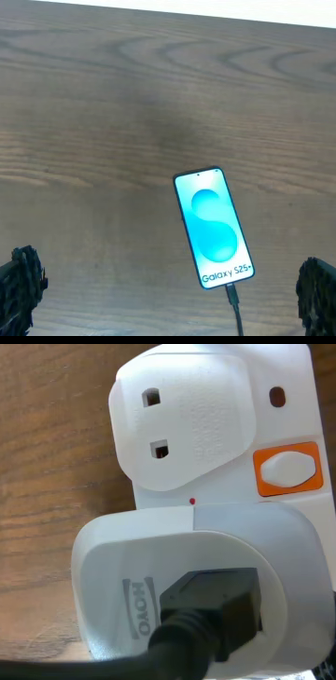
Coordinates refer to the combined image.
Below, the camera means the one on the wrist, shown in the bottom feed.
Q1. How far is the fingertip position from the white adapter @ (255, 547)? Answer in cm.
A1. 4.7

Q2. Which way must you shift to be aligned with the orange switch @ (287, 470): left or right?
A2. right

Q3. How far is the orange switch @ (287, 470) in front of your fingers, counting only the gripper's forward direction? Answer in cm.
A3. 2.4

